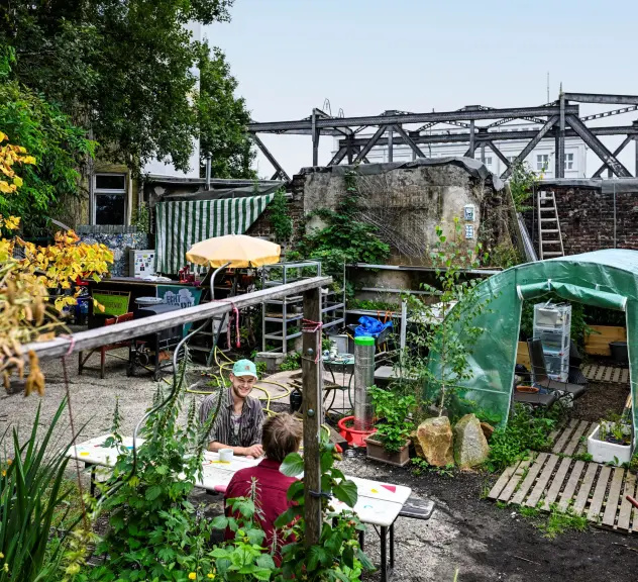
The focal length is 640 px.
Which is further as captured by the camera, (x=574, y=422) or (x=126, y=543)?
(x=574, y=422)

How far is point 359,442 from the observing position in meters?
7.38

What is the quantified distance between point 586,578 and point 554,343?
5994 millimetres

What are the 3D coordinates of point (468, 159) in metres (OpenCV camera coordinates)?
(3.17, -2.78, 13.59)

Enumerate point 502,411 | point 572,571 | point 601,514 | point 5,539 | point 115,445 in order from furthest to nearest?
point 502,411 → point 601,514 → point 572,571 → point 115,445 → point 5,539

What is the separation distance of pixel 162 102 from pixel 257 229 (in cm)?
355

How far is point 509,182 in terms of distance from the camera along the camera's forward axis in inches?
586

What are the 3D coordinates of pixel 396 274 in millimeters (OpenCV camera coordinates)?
(1607, -347, 13391)

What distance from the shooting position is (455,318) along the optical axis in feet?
23.9

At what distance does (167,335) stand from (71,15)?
23.8 feet

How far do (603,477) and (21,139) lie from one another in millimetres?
7289

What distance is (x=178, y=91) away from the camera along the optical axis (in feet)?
46.5

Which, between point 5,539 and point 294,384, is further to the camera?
point 294,384

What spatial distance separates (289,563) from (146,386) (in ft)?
23.9

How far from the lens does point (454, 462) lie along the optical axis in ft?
22.4

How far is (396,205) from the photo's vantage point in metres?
13.8

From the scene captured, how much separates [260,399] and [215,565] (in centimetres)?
584

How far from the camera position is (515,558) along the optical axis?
4.98 m

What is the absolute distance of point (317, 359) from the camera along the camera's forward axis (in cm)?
307

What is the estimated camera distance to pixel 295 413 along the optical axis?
25.5 ft

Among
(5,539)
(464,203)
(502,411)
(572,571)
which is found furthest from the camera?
(464,203)

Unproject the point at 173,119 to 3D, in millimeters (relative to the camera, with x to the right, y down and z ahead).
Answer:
(-3297, -3867, 14539)

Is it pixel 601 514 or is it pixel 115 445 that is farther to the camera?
pixel 601 514
